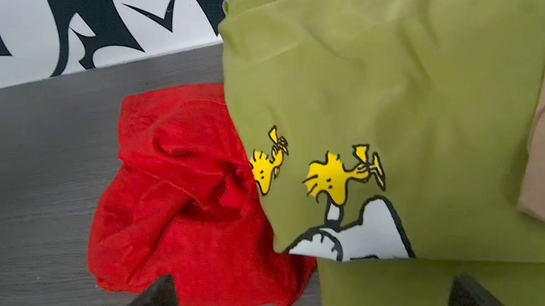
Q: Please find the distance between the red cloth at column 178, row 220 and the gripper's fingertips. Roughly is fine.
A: 15 centimetres
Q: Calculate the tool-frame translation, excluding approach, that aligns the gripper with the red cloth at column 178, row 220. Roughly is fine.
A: 9 centimetres to the left and 7 centimetres down
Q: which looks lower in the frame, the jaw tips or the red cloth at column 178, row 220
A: the jaw tips
